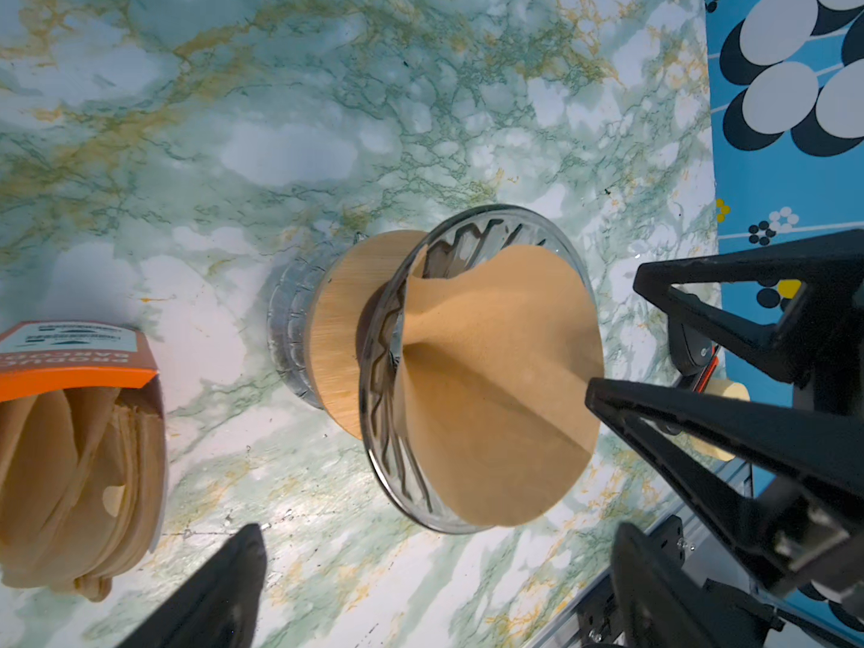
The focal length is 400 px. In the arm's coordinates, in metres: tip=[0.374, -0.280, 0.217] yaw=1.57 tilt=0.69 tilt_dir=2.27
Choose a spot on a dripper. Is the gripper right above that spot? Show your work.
Dripper: pixel (381, 416)
Where the gripper would land: (265, 385)
Offset right in the picture ≈ 0.001 m
Offset up in the picture ≈ 0.021 m, ignoring height (the point only appears below the landing spot because of the viewpoint)
Picture right, in the arm's axes = (cos(yaw), sin(yaw)) = (cos(1.57), sin(1.57)) = (0.001, 1.000)
Picture up, in the arm's axes = (-sin(yaw), cos(yaw)) = (-1.000, 0.001)
Move = offset right × picture right + offset up × picture up = 0.001 × (0.001, 1.000) + 0.021 × (-1.000, 0.001) = (-0.021, 0.001) m
Goal = tip + move = (0.374, -0.280) + (-0.021, 0.001) = (0.353, -0.279) m
Length of the move = √((-0.021)² + 0.001²) = 0.021 m
Lined up (within 0.02 m)? 0.021 ≥ 0.02, so no
